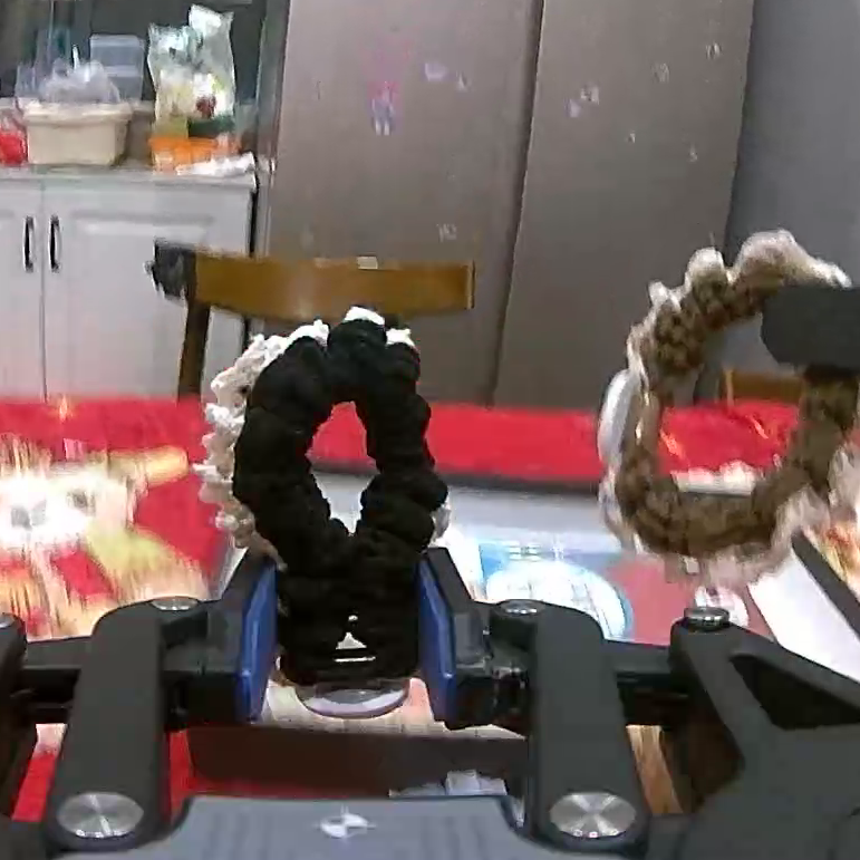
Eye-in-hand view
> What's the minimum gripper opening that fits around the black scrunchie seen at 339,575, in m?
About 0.033 m.
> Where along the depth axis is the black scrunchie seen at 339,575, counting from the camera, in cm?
About 13.4 cm.
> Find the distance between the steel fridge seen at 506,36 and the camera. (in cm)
137.5 cm or so.
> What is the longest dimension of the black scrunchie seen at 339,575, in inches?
close to 2.3 in
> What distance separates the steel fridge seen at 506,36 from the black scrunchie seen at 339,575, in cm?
About 141.8 cm, straight-line.
